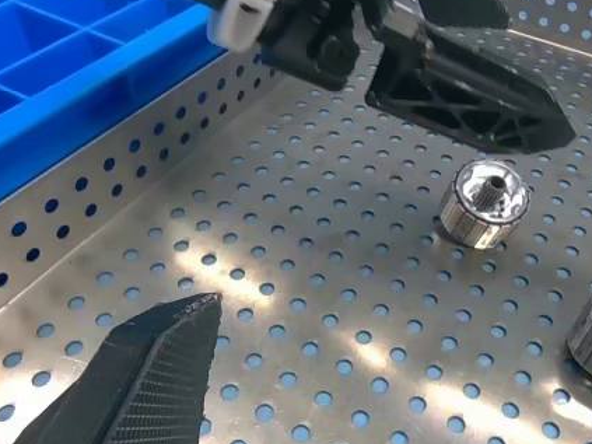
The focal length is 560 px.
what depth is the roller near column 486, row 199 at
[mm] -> 255 mm
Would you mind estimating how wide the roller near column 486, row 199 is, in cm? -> 3.5 cm
